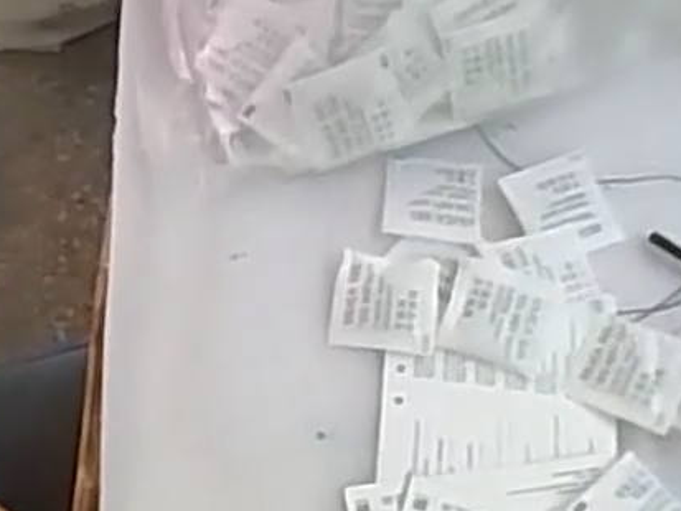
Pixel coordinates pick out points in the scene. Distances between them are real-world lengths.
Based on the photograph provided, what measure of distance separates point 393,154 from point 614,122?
9.9 cm

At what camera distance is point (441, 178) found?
20.29 inches

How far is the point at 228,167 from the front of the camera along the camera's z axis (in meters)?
0.501

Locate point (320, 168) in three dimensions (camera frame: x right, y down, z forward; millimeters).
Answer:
(-9, -36, 500)

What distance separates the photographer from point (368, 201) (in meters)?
0.504

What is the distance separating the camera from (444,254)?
0.497m

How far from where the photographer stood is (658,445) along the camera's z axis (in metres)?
0.474

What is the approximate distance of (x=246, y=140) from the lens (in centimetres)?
49.8

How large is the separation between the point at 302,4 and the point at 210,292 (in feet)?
0.406

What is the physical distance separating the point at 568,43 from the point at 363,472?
196 mm

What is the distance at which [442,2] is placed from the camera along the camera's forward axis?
0.487m

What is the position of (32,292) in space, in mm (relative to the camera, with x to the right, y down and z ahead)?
(-335, 40, 1272)

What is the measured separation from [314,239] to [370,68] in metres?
0.072

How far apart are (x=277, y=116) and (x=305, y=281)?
0.226 feet

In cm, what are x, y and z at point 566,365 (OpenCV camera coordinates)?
(8.6, 4.3, 48.7)

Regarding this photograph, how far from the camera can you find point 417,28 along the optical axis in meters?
0.488

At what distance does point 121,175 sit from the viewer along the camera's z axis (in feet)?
1.636
